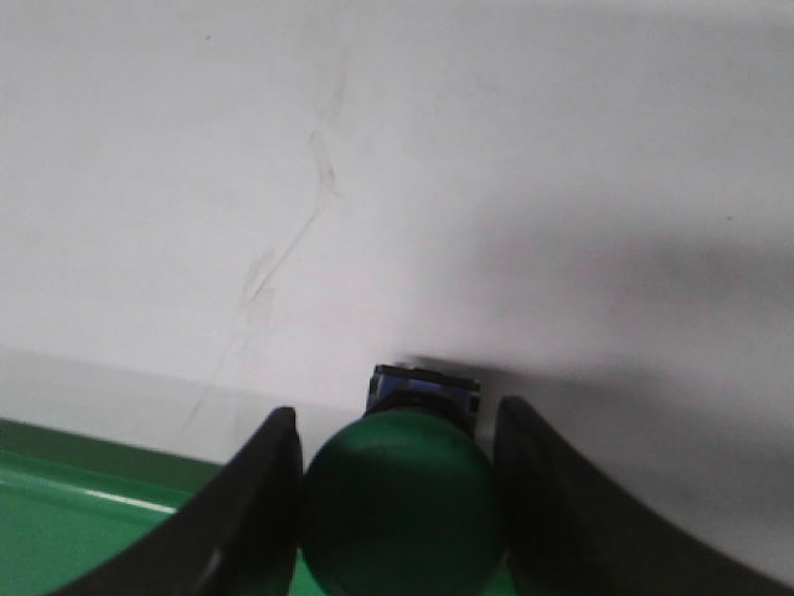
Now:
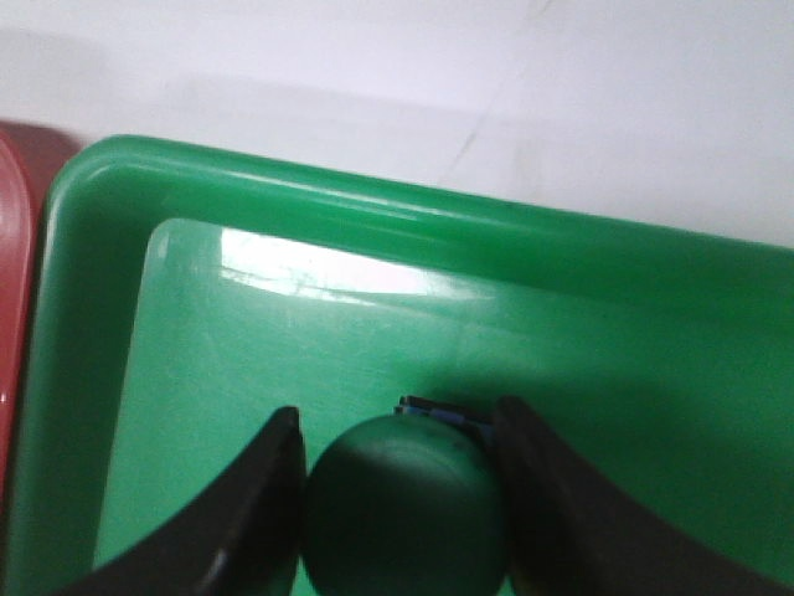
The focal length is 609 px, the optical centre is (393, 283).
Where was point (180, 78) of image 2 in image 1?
out of view
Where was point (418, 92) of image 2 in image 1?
[150, 364]
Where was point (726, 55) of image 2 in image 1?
[400, 341]
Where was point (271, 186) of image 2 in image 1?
out of view
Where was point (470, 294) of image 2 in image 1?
hidden
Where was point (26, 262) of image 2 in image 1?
out of view
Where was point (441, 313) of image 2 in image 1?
hidden
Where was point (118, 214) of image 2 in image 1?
out of view
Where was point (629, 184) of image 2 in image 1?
hidden
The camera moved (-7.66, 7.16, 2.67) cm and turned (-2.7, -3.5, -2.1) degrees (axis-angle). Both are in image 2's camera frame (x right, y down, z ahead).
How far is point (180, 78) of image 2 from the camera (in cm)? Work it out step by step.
In image 1: out of view, so can't triangulate
Depth ≈ 19.8 cm
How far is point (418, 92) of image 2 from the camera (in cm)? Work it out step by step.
In image 1: (150, 364)
Lens distortion: small
Corrected for the turn = (150, 364) rotated by (2.7, 3.5, 2.1) degrees = (191, 325)
Disparity in y = 325 - 92 = 233 px
Pixels from centre = 325 - 283 = 42 px
Depth = (focal length · move down - pixels from centre · move ahead) / disparity = (609 · 7.16 - 42 · 2.67) / 233 = (4360.44 - 112.14) / 233 = 4248.3 / 233 = 18.2 cm
